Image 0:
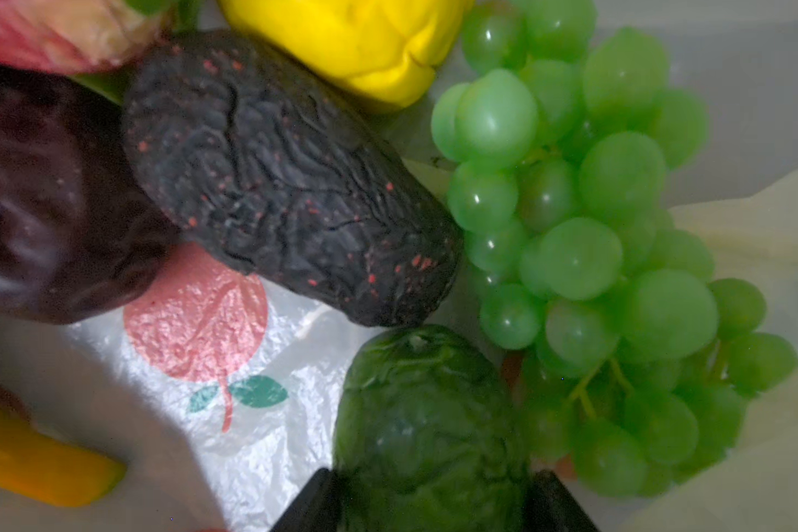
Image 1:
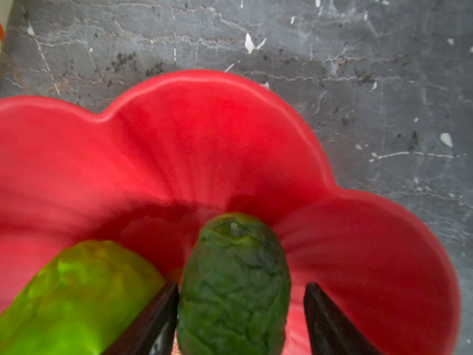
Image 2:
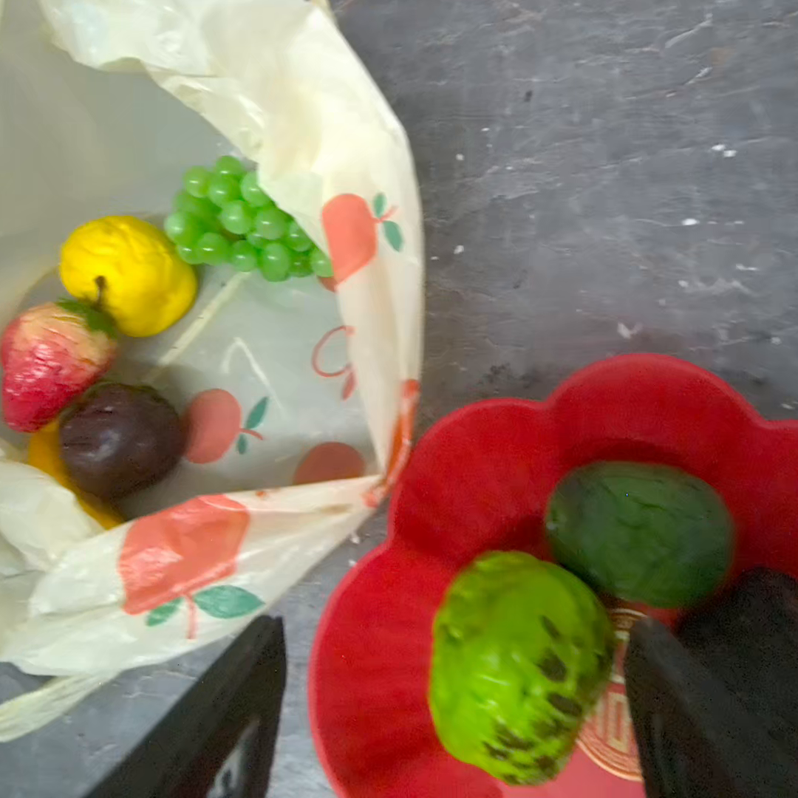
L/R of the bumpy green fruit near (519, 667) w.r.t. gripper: right
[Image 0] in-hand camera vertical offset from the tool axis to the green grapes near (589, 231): up 5.8cm
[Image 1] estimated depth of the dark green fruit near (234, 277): 7.7cm
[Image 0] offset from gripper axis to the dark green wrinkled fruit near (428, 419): left 0.1cm, up 2.1cm
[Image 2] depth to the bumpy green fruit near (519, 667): 16.7cm
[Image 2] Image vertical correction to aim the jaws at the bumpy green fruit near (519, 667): down
